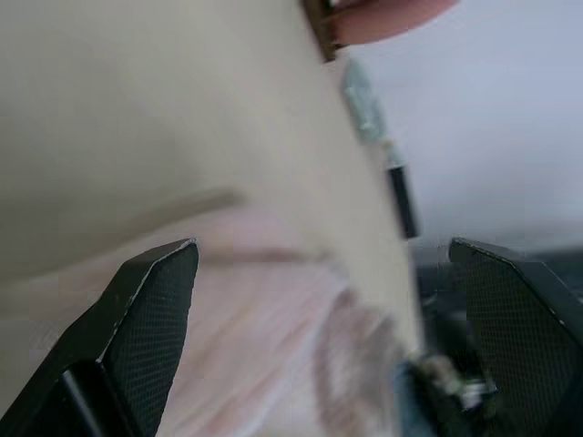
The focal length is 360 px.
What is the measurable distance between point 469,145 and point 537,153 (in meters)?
0.165

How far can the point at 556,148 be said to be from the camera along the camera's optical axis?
0.814 m

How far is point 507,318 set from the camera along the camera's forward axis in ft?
0.243

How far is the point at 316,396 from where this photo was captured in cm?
22.0

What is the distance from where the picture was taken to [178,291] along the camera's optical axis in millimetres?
86

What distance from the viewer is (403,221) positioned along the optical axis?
839 mm

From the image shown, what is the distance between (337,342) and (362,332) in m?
0.058

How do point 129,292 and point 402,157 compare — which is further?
point 402,157

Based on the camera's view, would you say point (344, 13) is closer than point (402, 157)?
Yes

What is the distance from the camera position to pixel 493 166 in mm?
854

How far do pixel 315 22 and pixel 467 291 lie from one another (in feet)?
1.412

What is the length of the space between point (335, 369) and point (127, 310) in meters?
0.216

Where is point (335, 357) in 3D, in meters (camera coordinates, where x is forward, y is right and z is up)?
(0.253, 0.031, -0.097)

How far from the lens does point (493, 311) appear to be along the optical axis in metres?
0.080

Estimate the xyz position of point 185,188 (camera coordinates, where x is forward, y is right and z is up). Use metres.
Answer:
(0.146, -0.043, 0.013)

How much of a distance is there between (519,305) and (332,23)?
0.460m

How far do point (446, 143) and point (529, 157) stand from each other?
0.205m

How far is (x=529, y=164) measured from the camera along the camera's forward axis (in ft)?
2.772

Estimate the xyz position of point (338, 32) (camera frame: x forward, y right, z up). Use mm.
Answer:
(457, 60, 240)

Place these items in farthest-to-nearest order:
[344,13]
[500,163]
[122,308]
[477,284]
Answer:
[500,163] > [344,13] > [477,284] > [122,308]

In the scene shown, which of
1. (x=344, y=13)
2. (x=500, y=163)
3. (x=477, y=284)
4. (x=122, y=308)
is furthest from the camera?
(x=500, y=163)

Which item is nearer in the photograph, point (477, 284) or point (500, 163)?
point (477, 284)

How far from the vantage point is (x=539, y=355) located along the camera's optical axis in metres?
0.064
